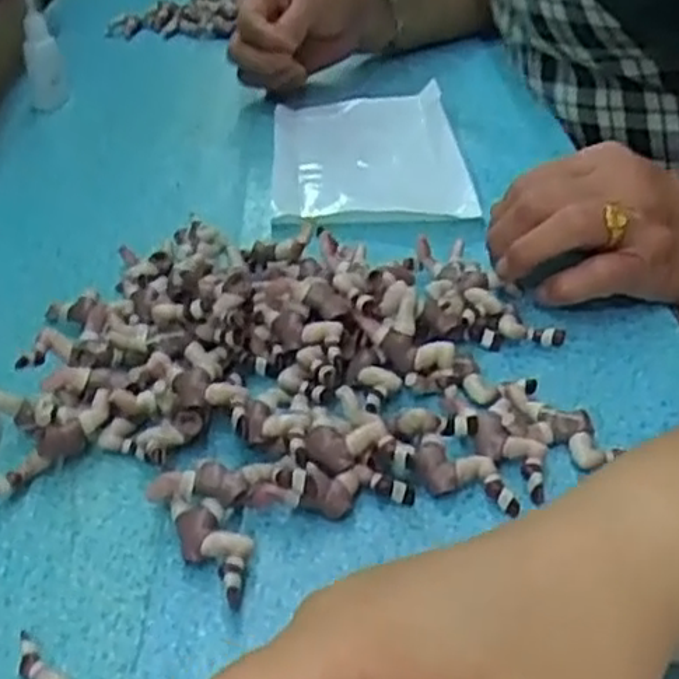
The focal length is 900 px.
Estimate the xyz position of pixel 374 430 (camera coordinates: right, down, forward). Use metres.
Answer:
(0.013, 0.034, 0.335)

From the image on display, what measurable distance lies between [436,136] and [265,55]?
0.136 m

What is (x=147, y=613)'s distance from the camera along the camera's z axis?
0.292 m

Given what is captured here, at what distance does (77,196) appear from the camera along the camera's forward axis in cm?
56.2

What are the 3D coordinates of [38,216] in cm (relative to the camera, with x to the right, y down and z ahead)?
(-18.2, -7.4, 53.4)

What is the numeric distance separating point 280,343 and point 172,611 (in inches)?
5.43

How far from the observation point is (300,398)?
37.0 cm

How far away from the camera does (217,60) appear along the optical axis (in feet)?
2.586

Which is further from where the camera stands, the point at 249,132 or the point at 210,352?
the point at 249,132

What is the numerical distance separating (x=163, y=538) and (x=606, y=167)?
0.854ft

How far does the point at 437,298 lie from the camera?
0.437 m

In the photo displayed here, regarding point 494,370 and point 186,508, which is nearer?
point 186,508

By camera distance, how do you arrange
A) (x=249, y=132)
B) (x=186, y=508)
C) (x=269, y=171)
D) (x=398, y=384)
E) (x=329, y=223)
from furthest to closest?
1. (x=249, y=132)
2. (x=269, y=171)
3. (x=329, y=223)
4. (x=398, y=384)
5. (x=186, y=508)

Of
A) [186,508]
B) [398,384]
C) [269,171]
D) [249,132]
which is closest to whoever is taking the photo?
[186,508]

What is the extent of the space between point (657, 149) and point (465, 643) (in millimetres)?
483

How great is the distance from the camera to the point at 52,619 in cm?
28.9

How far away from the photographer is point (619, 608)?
194 millimetres

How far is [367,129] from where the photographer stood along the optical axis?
2.031 ft

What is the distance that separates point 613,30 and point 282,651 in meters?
0.462

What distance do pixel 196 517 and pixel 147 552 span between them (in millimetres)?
23

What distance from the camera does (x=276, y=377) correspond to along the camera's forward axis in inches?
15.31

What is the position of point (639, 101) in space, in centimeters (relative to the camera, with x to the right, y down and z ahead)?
(18.5, -14.7, 58.1)

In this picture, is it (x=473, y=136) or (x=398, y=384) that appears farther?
(x=473, y=136)
